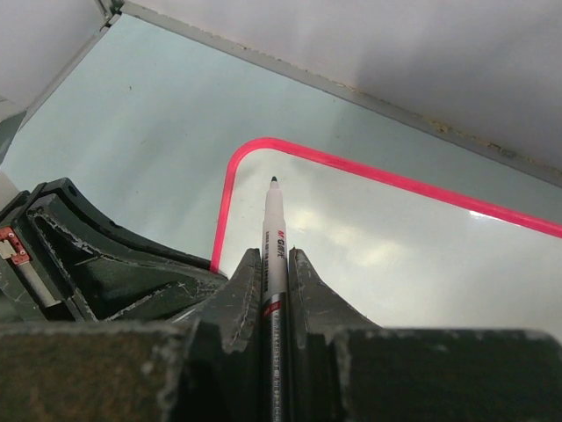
Distance from camera to the point at (529,105): does it exceed 33 inches? True or false?
Answer: False.
Of the two, the point at (211,371) and the point at (408,88), which one is farther back? Reply in plain English.
Answer: That's the point at (408,88).
Compute the depth of the marker @ (273,221) in camera coordinates. Roughly is fine. Reply in plain English.
Answer: Close to 6 inches.
Guess how far the point at (280,20) is from the lens. Roughly is fine. Reply in plain English.
Answer: Roughly 19 inches from the viewpoint.
how far away is the point at (523,31) from the camera in this shot
Roughly is fine. Reply in plain English.
Answer: It's roughly 14 inches from the lens.
